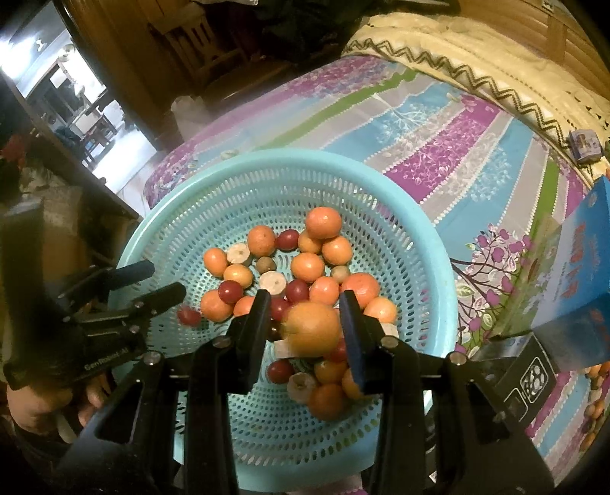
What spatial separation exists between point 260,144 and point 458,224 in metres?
0.378

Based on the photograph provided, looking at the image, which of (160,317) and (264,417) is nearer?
(264,417)

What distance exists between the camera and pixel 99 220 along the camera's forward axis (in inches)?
41.65

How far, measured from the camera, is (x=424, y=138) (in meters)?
0.362

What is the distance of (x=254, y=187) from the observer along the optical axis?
0.291 m

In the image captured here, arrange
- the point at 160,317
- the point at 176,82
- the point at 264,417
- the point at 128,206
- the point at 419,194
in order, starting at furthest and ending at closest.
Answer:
the point at 128,206, the point at 176,82, the point at 419,194, the point at 160,317, the point at 264,417

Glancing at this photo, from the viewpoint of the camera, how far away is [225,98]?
79.8cm

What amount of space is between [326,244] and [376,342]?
20.0 centimetres

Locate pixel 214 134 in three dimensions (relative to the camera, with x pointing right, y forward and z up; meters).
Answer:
(-0.209, 0.495, 0.261)

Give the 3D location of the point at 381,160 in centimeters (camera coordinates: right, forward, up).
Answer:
(13.1, 35.1, 13.5)

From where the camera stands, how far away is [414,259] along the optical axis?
0.641 feet

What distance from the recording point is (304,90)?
0.530 m

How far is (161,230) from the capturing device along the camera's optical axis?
0.836 feet

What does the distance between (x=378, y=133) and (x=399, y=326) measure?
337 millimetres

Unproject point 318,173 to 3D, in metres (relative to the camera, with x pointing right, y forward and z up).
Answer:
(0.020, 0.260, 0.079)

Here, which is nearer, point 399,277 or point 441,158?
point 399,277

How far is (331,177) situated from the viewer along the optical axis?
0.254 m

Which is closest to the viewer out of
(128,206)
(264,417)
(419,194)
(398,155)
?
(264,417)

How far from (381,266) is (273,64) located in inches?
42.77

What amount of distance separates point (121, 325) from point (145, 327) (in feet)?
0.056

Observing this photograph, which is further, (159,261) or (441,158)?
(441,158)

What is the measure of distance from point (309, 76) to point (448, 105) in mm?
415

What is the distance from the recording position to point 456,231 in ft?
0.876
